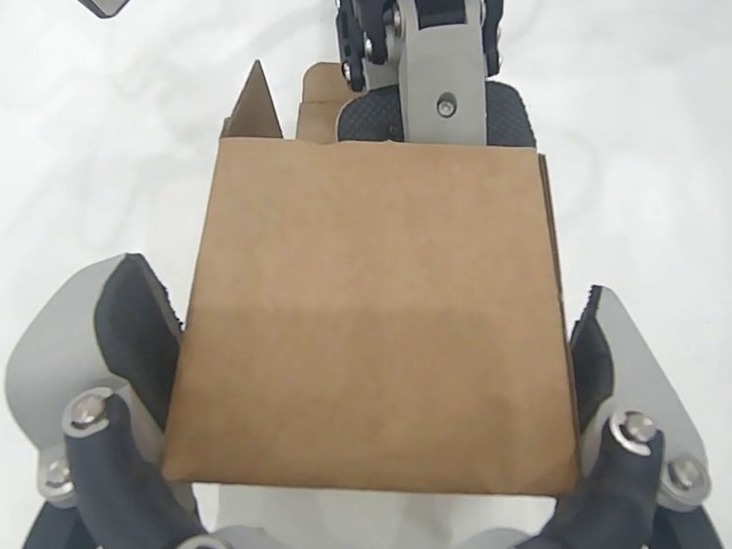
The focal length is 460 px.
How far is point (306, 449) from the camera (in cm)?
8.7
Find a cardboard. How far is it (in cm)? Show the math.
Pixel: (377, 333)
Edge pixels: (195, 270), (560, 286)
Size in pixels = sqrt((560 - 195)**2 + (286 - 270)**2) = 365 px
Actual size ~ 8.1 cm
Depth = focal length * actual size / size in pixels = 460 * 8.1 / 365 = 10.2 cm
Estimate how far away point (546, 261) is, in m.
0.103
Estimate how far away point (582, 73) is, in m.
0.229
